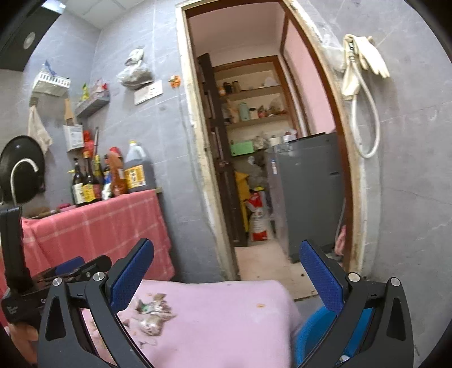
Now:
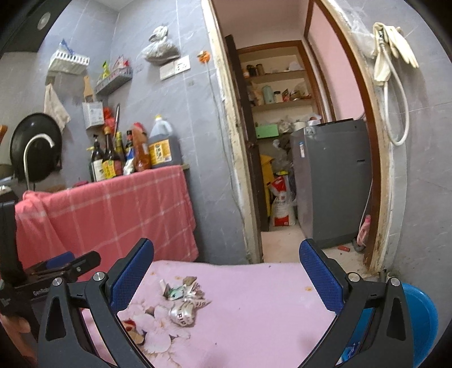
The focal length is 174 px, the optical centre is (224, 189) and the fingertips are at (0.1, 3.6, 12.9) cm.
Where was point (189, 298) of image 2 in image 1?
[156, 312]
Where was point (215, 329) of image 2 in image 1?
[178, 338]
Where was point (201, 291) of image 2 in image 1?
[168, 306]
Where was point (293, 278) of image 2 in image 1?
[249, 296]
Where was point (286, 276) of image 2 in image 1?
[243, 294]
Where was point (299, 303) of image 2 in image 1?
[250, 319]
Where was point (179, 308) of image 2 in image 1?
[147, 320]
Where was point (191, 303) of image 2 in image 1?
[158, 316]
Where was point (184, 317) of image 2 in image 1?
[151, 327]
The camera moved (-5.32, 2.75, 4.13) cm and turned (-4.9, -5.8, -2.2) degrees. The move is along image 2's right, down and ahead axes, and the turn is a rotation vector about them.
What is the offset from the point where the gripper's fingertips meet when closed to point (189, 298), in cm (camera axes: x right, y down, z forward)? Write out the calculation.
Match in image 1: (156, 312)
Lens distortion: too large to triangulate
Depth ≈ 24.5 cm
Right of the camera ≈ -5.8 cm
Down from the camera ≈ 18.2 cm
Offset = (right, down, depth) − fingertips = (-5.8, 18.2, 24.5) − (0.1, 3.6, 12.9) = (-5.9, 14.6, 11.6) cm
Is that point where the fingertips would close? no
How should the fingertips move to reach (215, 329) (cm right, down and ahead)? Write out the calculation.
Match in image 1: (178, 338)
Lens distortion: too large to triangulate
Depth ≈ 19.2 cm
Right of the camera ≈ -1.3 cm
Down from the camera ≈ 20.3 cm
Offset = (right, down, depth) − fingertips = (-1.3, 20.3, 19.2) − (0.1, 3.6, 12.9) = (-1.4, 16.7, 6.3) cm
Is that point where the fingertips would close? no
